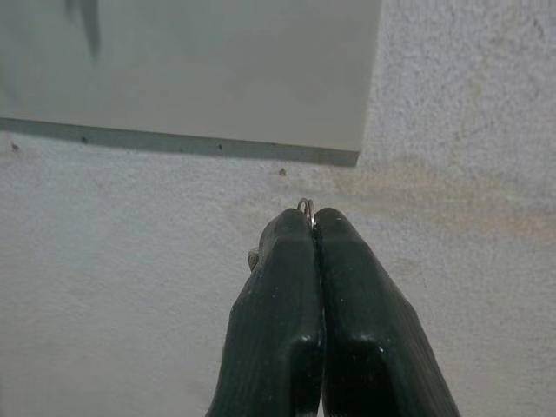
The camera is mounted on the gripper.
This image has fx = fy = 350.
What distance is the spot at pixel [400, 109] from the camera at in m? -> 0.133
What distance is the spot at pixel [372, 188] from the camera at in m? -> 0.152
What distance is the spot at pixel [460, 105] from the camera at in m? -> 0.128
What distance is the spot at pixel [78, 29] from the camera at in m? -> 0.149
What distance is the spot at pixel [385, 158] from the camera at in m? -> 0.144
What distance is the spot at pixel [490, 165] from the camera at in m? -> 0.136
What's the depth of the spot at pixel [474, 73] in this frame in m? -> 0.122
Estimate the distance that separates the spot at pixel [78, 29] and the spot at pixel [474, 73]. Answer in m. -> 0.160
